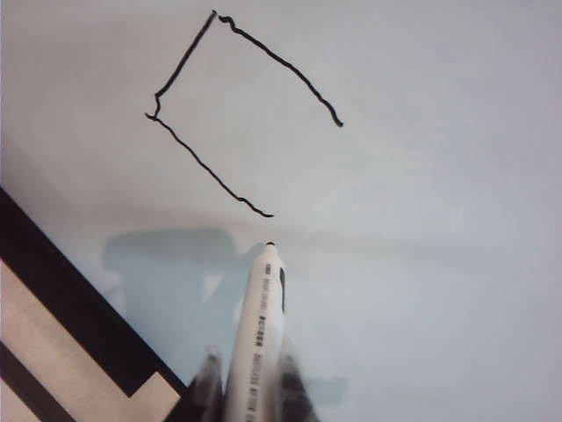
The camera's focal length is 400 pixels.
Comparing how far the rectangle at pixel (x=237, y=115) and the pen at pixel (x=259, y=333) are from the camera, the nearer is the pen.
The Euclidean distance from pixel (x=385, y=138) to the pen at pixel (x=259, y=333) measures 3.6 in.
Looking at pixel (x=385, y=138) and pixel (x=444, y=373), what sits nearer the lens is pixel (x=385, y=138).
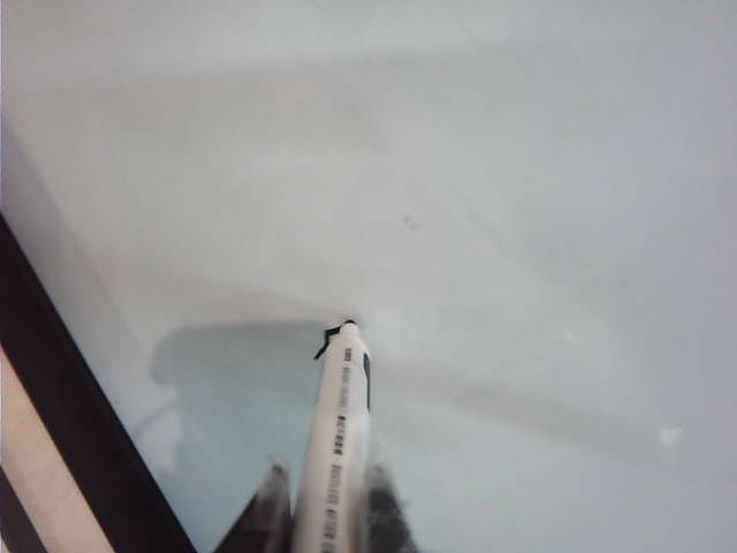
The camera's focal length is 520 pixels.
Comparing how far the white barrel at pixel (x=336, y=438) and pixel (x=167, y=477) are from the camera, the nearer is the white barrel at pixel (x=336, y=438).
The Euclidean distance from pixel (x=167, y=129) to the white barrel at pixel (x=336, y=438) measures 9.0 in.
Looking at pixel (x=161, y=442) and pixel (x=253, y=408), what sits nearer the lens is pixel (x=253, y=408).
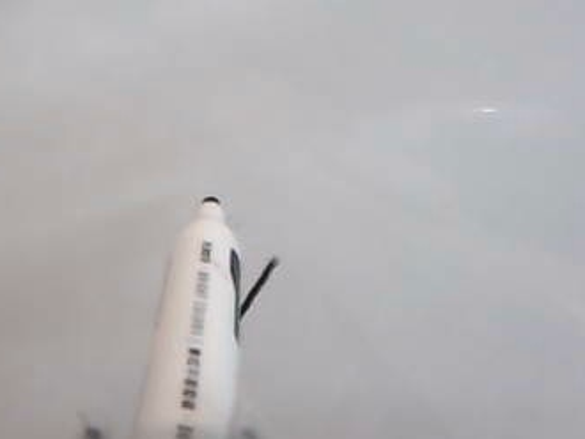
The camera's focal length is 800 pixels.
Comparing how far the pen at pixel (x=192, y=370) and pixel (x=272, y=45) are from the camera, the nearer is the pen at pixel (x=192, y=370).
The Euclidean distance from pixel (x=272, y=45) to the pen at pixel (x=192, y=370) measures 11.9 in.
